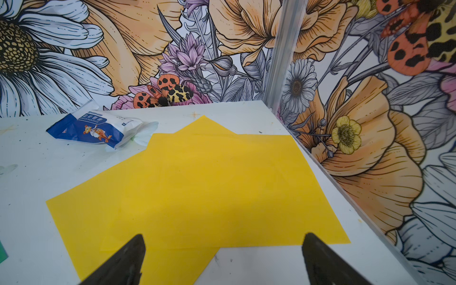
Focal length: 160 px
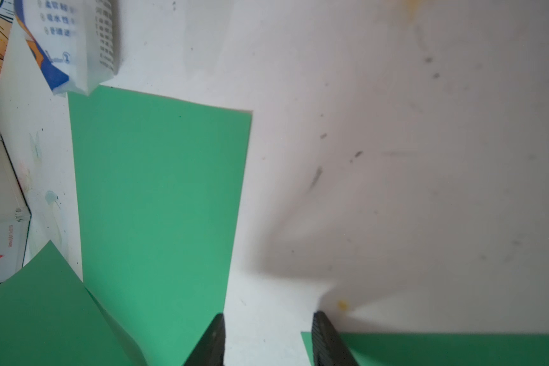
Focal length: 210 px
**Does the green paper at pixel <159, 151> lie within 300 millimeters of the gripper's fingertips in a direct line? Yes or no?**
Yes

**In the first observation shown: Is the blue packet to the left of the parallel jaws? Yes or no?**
Yes

